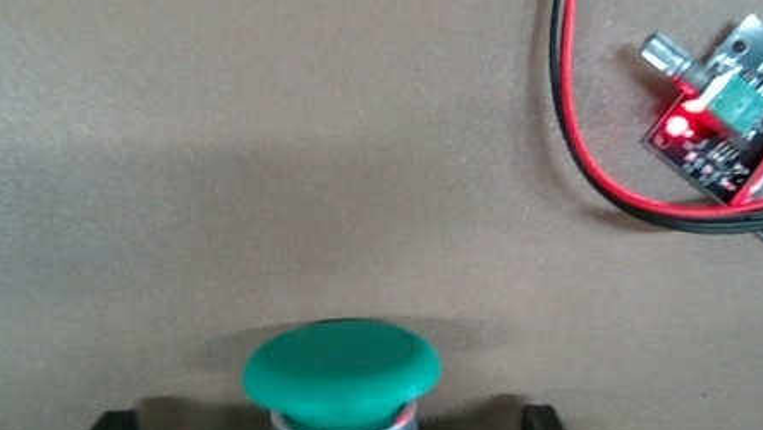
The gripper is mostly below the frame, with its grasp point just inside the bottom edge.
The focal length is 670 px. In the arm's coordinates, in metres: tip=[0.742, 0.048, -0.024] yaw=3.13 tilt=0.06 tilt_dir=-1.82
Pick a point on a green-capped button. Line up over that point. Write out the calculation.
Green-capped button: pixel (341, 379)
Spot straight below the gripper: (333, 424)
Offset right in the picture ≈ 0.004 m
Offset up in the picture ≈ 0.025 m
Picture right, in the arm's axes = (cos(yaw), sin(yaw)) = (cos(3.13), sin(3.13)) = (-1.000, 0.012)
Picture up, in the arm's axes = (-sin(yaw), cos(yaw)) = (-0.012, -1.000)
Move = offset right × picture right + offset up × picture up = 0.004 × (-1.000, 0.012) + 0.025 × (-0.012, -1.000) = (-0.004, -0.025) m
Goal = tip + move = (0.742, 0.048) + (-0.004, -0.025) = (0.738, 0.023) m
Length of the move = √((-0.004)² + (-0.025)²) = 0.025 m
Lined up already (within 0.02 m)? 0.025 ≥ 0.02, so no
